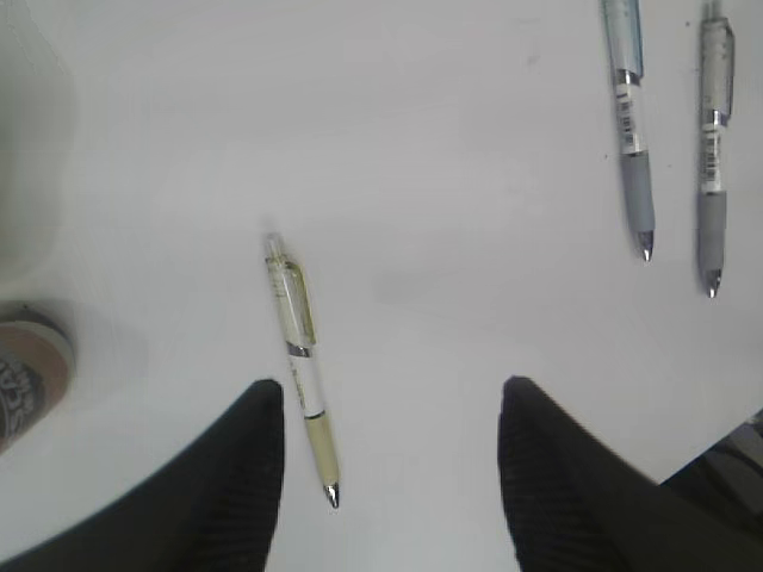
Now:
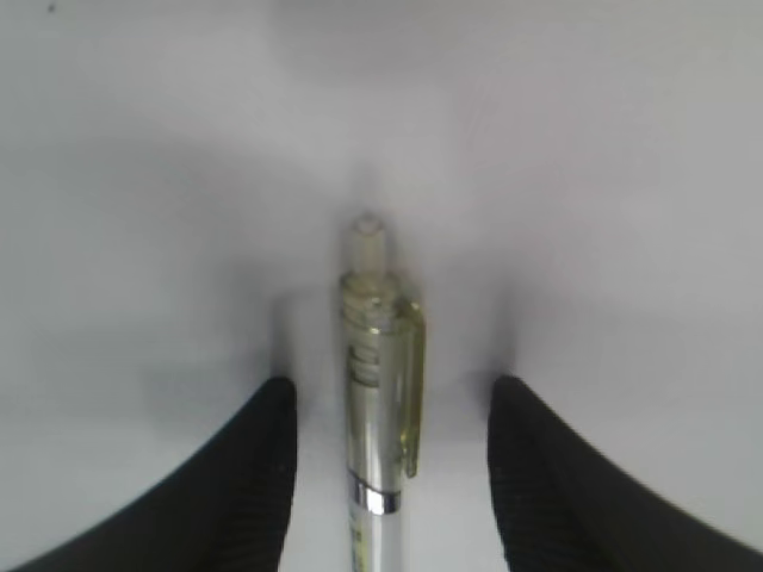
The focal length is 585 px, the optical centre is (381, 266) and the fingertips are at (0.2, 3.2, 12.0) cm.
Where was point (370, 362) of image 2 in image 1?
[281, 287]
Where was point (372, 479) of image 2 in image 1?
[296, 340]
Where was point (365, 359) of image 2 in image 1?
[279, 286]
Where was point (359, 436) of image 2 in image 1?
[285, 321]
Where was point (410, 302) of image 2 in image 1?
[292, 264]
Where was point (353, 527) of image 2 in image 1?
[292, 369]
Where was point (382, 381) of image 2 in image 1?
[287, 294]
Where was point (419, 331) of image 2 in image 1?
[298, 274]
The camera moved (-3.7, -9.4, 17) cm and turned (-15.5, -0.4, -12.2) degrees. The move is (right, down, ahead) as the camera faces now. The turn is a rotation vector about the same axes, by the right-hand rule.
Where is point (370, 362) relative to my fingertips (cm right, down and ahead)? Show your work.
In image 1: (281, 287)
Lens distortion: small
With the camera's turn undone = (281, 287) rotated by (15.5, 0.4, 12.2) degrees = (297, 105)
Disparity in y = 105 - 362 = -257 px
Pixels from centre = 105 - 266 = -161 px
Depth = (focal length * move down - pixels from centre * move ahead) / disparity = (585 * (-9.4) - (-161) * 17) / (-257) = (-5499 - (-2737)) / (-257) = -2762 / (-257) = 10.7 cm
Right of the camera = (x - centre x) * depth / focal length = (370 - 381) * 10.7 / 585 = -0.2 cm
Down from the camera = (y - centre y) * depth / focal length = (362 - 266) * 10.7 / 585 = 1.8 cm
Offset = (right, down, depth) - fingertips = (-0.2, 1.8, 10.7) - (0.2, 3.2, 12.0) = (-0.4, -1.4, -1.3) cm
Would the fingertips close on that exact spot? no
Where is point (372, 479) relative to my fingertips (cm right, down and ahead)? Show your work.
In image 1: (296, 340)
Lens distortion: small
With the camera's turn undone = (296, 340) rotated by (15.5, 0.4, 12.2) degrees = (303, 163)
Disparity in y = 163 - 479 = -316 px
Pixels from centre = 163 - 266 = -103 px
Depth = (focal length * move down - pixels from centre * move ahead) / disparity = (585 * (-9.4) - (-103) * 17) / (-316) = (-5499 - (-1751)) / (-316) = -3748 / (-316) = 11.9 cm
Right of the camera = (x - centre x) * depth / focal length = (372 - 381) * 11.9 / 585 = -0.2 cm
Down from the camera = (y - centre y) * depth / focal length = (479 - 266) * 11.9 / 585 = 4.3 cm
Offset = (right, down, depth) - fingertips = (-0.2, 4.3, 11.9) - (0.2, 3.2, 12.0) = (-0.4, 1.1, -0.1) cm
Would the fingertips close on that exact spot? maybe
